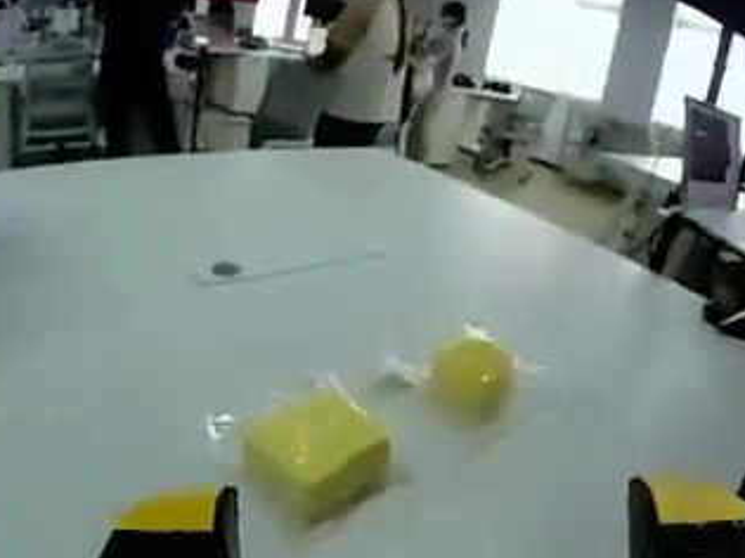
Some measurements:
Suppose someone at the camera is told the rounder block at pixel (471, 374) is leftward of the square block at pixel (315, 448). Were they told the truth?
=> no
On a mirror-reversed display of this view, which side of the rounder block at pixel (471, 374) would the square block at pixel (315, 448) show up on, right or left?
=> right
